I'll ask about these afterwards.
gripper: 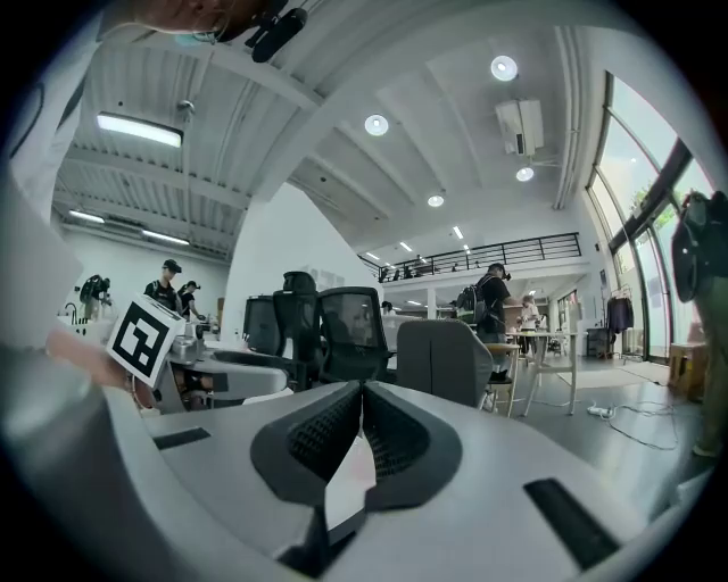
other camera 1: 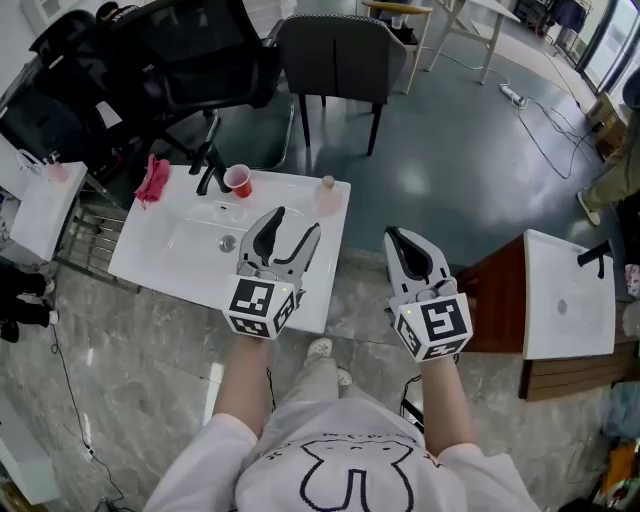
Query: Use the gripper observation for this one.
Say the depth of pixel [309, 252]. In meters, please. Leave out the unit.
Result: 3.08
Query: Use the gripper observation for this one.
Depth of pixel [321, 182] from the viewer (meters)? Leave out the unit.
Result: 5.02
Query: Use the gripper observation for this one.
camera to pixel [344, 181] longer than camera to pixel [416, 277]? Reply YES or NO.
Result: NO.
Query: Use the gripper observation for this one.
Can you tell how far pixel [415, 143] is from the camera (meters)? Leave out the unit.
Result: 3.71
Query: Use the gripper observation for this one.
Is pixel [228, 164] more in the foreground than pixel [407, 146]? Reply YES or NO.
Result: YES.
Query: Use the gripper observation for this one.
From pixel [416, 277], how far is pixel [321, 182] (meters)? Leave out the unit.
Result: 4.71
